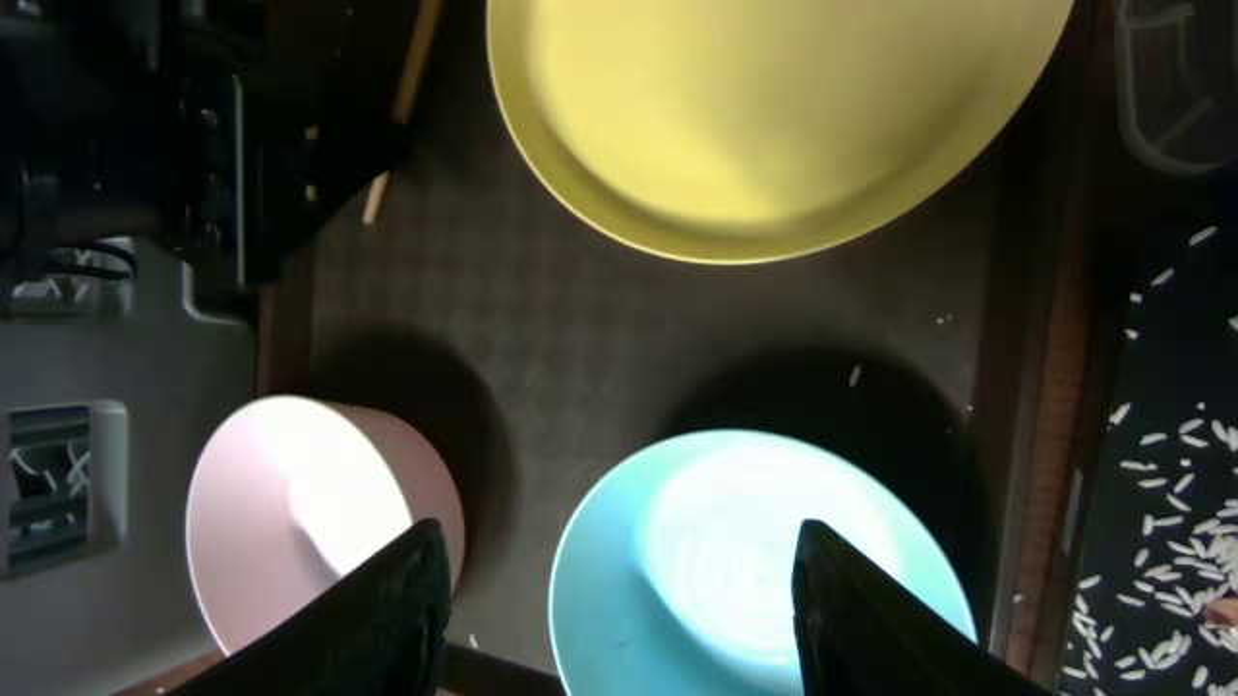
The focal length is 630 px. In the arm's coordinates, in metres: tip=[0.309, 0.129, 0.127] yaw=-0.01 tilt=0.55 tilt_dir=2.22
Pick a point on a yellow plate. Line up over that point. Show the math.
Yellow plate: pixel (737, 126)
Spot straight below the gripper: (744, 448)
Gap right in the image: about -0.003 m
Gap up in the image: about 0.109 m
Image right, in the arm's axes = (cos(yaw), sin(yaw)) = (cos(-0.01), sin(-0.01)) = (1.000, -0.010)
Image up, in the arm's axes = (-sin(yaw), cos(yaw)) = (0.010, 1.000)
Move = gap right * image right + gap up * image up = -0.003 * (1.000, -0.010) + 0.109 * (0.010, 1.000) = (-0.002, 0.109) m
Target = tip + move = (0.309, 0.129) + (-0.002, 0.109) = (0.307, 0.238) m
Distance to move = sqrt((-0.002)^2 + 0.109^2) = 0.109 m
Already lined up (within 0.02 m)? 0.109 >= 0.02, so no
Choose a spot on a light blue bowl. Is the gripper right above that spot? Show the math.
Light blue bowl: pixel (629, 637)
Spot straight below the gripper: (744, 448)
Gap right in the image: about -0.037 m
Gap up in the image: about -0.067 m
Image right, in the arm's axes = (cos(yaw), sin(yaw)) = (cos(-0.01), sin(-0.01)) = (1.000, -0.010)
Image up, in the arm's axes = (-sin(yaw), cos(yaw)) = (0.010, 1.000)
Move = gap right * image right + gap up * image up = -0.037 * (1.000, -0.010) + (-0.067) * (0.010, 1.000) = (-0.038, -0.067) m
Target = tip + move = (0.309, 0.129) + (-0.038, -0.067) = (0.271, 0.062) m
Distance to move = sqrt((-0.038)^2 + (-0.067)^2) = 0.077 m
Lined up (within 0.02 m)? 0.077 >= 0.02, so no
